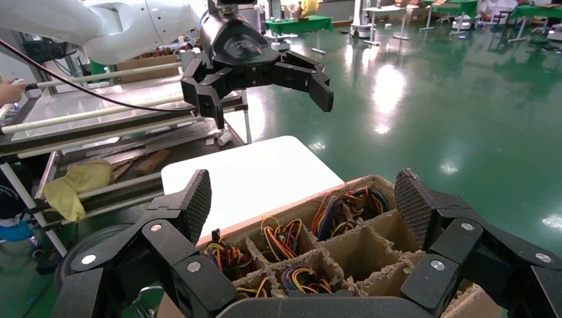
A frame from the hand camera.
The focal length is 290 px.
I'm checking: the cardboard box seen at (370, 249) further than 0.77 metres from the camera? Answer in JSON.
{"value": false}
